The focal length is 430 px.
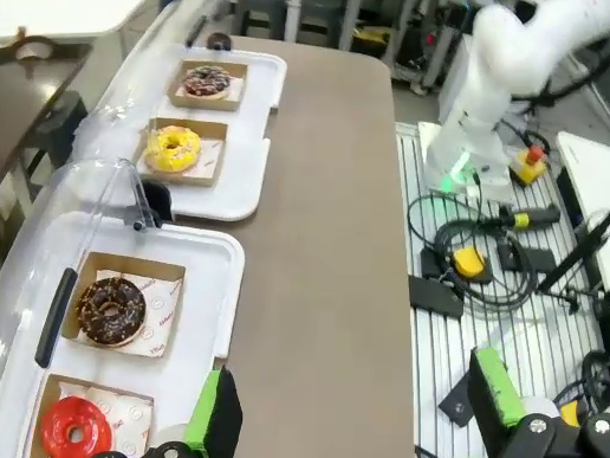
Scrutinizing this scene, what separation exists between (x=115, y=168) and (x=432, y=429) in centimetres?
60.6

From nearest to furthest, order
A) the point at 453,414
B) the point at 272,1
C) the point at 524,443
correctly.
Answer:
the point at 524,443 → the point at 453,414 → the point at 272,1

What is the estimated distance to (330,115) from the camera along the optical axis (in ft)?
2.697

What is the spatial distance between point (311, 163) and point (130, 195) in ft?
1.056

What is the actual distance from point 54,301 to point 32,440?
223 mm

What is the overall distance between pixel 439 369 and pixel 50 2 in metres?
1.495

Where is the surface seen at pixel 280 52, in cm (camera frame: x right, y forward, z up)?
(-5.8, 94.2, 41.1)

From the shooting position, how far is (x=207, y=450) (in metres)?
0.097

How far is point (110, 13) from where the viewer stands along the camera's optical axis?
3.348ft

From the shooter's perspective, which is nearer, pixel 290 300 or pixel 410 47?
pixel 290 300

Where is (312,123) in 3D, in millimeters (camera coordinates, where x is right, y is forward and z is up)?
(14, 800, 200)

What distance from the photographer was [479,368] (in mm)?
114

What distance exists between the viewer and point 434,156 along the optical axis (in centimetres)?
98.2

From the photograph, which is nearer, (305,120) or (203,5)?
(203,5)

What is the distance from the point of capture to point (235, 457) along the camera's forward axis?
446 millimetres

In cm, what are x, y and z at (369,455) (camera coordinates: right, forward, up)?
(7.8, 46.8, -27.5)

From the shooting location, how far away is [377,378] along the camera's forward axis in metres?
0.529

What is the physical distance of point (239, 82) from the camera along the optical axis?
0.836 m

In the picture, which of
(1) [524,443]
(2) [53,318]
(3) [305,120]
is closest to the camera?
(1) [524,443]

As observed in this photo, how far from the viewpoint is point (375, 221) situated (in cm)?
68.0

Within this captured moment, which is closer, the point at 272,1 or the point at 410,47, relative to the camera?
the point at 272,1

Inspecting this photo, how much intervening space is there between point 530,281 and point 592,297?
0.163 meters

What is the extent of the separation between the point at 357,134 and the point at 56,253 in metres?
0.588
